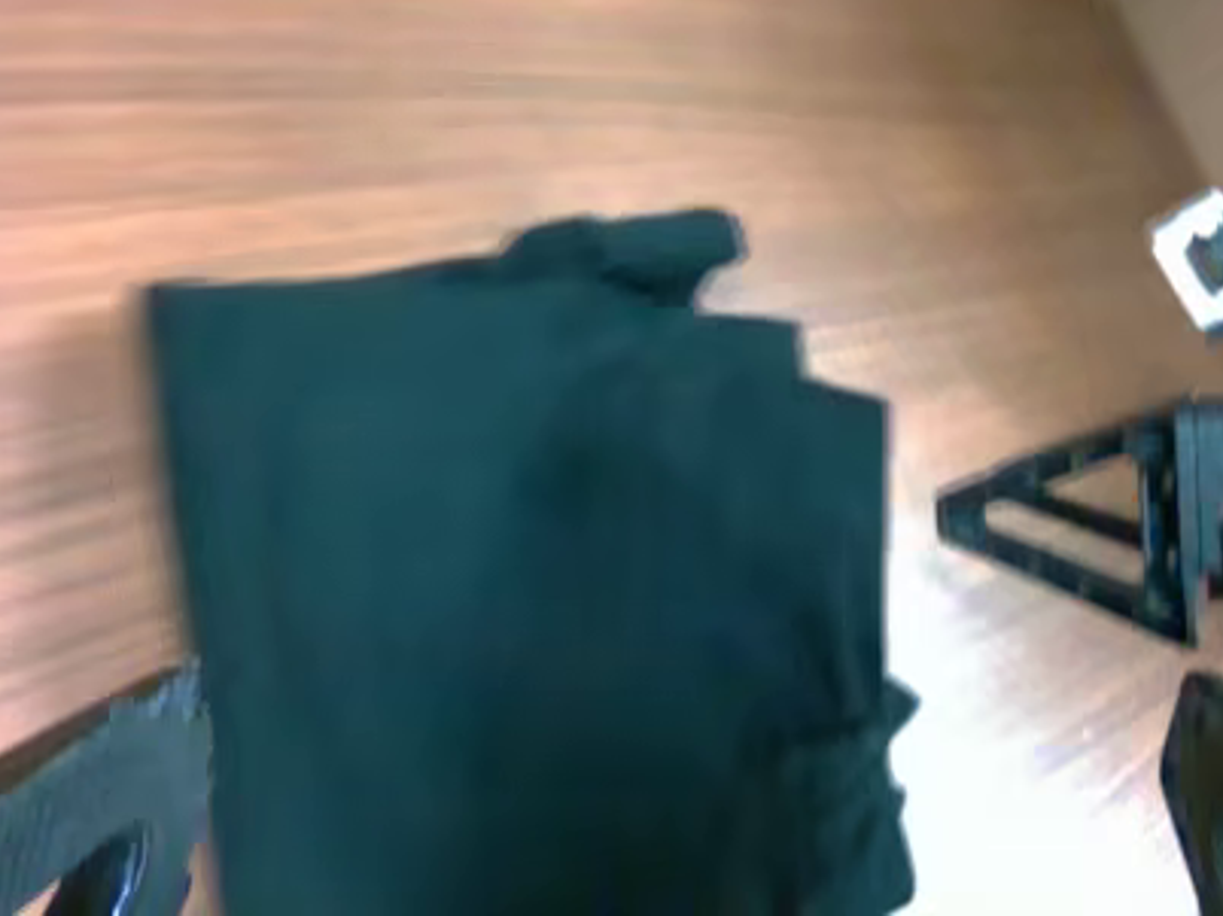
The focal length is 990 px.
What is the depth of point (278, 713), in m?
0.295
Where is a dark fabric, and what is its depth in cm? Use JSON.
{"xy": [527, 485], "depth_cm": 36.2}
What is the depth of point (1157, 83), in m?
0.813
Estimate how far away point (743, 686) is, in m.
0.373
